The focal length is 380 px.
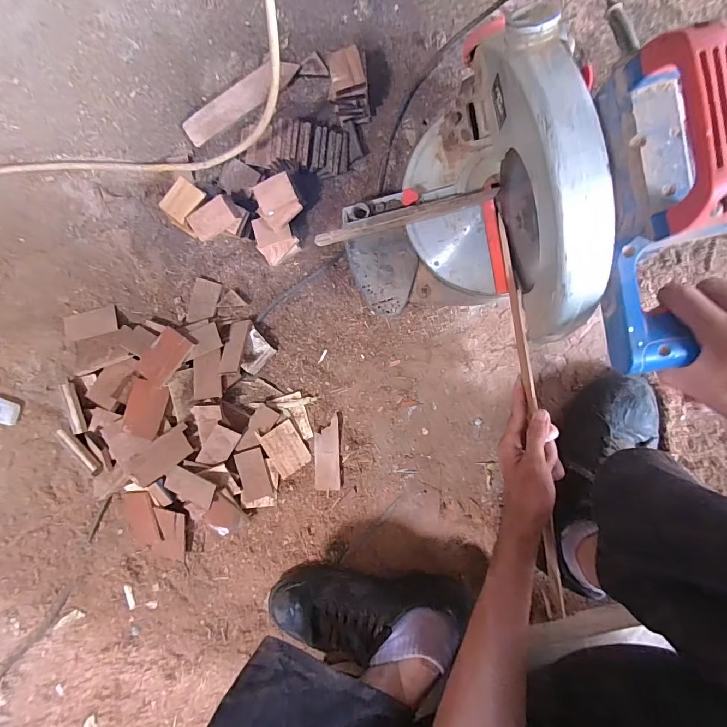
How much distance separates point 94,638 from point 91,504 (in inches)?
8.38

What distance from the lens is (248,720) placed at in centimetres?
36.8

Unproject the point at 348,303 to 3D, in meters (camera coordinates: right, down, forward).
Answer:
(-0.021, -0.082, 0.530)

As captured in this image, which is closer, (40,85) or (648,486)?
(648,486)

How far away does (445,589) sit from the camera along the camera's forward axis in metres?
0.54

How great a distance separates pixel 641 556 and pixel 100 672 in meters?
0.77

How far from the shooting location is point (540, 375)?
1.699 feet

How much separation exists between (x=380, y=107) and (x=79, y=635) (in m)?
0.89

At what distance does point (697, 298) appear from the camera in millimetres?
281

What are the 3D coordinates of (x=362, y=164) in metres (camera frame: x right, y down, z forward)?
(-0.001, -0.258, 0.498)

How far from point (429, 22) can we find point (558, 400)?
0.51 m

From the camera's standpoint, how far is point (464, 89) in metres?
0.42

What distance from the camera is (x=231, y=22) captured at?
0.50 meters

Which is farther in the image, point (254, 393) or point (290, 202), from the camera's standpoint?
point (254, 393)

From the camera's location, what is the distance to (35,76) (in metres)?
0.50

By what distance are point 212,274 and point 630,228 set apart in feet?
1.58

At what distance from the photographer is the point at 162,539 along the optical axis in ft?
1.85

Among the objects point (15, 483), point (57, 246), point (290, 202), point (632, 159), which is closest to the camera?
point (632, 159)

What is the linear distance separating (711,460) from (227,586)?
700mm

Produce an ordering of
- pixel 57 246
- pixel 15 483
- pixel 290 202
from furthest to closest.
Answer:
pixel 15 483 → pixel 57 246 → pixel 290 202

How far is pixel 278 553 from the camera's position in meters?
0.56

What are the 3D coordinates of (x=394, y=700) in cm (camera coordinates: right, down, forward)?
(3.2, 35.3, 40.2)
